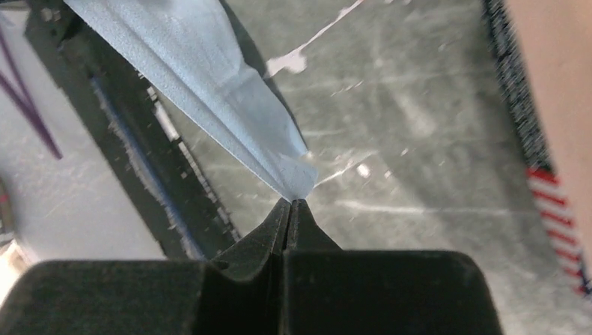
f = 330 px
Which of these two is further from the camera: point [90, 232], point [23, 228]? point [23, 228]
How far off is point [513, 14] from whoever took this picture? 3.9 in
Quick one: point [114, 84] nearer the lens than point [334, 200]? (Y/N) N
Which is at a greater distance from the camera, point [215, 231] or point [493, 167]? point [215, 231]
